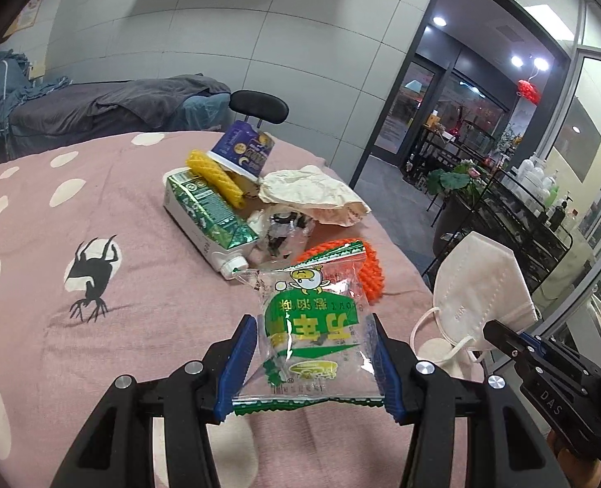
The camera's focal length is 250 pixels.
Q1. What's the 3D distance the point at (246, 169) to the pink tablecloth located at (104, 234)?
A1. Roughly 0.181 m.

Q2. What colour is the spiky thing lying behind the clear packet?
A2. The spiky thing is orange.

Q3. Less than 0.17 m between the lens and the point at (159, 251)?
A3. Nope

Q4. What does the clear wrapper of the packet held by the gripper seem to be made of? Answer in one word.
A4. Plastic

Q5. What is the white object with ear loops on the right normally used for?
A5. It is a face mask, worn over the nose and mouth to filter the air and help stop germs spreading.

